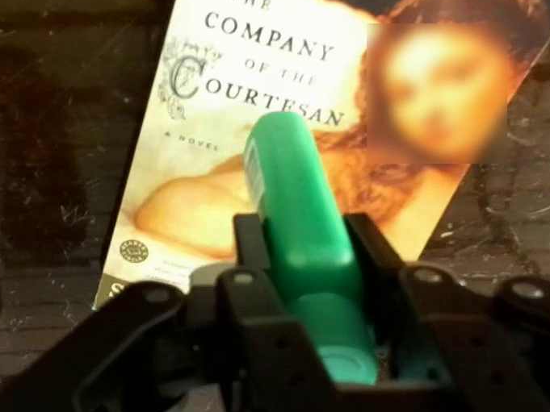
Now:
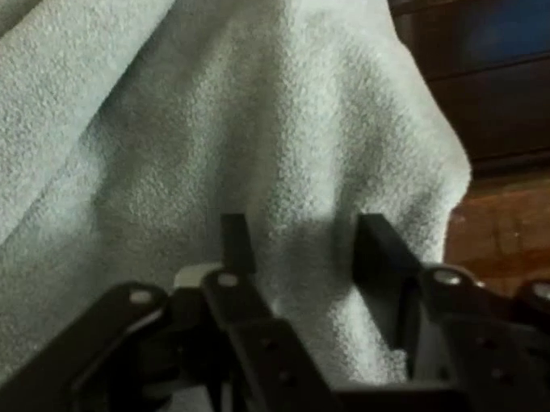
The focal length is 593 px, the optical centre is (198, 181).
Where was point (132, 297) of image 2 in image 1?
on the gripper
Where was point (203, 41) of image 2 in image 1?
out of view
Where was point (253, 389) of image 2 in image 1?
on the gripper
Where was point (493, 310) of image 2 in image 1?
on the gripper
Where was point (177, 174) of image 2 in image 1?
out of view
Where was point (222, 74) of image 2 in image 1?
out of view
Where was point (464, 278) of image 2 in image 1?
on the gripper
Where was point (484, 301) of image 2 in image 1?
on the gripper
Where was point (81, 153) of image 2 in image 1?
out of view
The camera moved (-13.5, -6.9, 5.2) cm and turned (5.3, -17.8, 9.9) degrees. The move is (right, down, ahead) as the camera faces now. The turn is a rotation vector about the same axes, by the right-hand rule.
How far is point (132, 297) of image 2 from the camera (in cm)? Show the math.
In image 1: it moves with the camera, so can't triangulate
Depth ≈ 11.7 cm
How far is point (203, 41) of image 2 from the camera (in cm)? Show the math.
In image 1: out of view, so can't triangulate
Depth ≈ 19.9 cm
